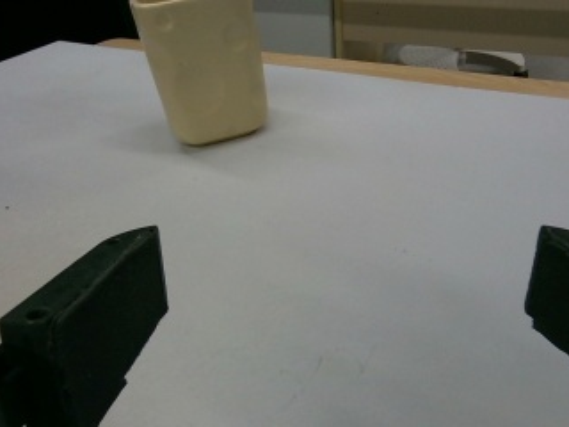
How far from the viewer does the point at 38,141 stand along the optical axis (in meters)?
0.37

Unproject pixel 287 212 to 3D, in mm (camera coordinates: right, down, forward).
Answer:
(2, -1, 249)

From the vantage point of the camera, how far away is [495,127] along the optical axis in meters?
0.30

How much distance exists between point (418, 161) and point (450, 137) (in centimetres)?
4.3

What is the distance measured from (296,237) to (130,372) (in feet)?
0.36

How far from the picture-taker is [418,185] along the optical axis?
255mm

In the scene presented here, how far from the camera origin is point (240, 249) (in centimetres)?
22.8

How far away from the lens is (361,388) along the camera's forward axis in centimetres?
15.7

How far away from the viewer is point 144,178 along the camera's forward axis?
0.30 meters

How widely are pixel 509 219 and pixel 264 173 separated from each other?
16.6 cm

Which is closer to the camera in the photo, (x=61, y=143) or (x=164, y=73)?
(x=164, y=73)

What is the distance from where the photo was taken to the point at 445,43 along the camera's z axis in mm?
1281

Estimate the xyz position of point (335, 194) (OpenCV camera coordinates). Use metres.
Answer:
(0.034, -0.012, 0.257)

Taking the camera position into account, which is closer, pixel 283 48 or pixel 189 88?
pixel 189 88

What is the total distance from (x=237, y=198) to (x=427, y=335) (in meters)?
0.15

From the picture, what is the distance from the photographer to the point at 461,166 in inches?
10.46

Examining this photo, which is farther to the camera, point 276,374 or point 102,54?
point 102,54
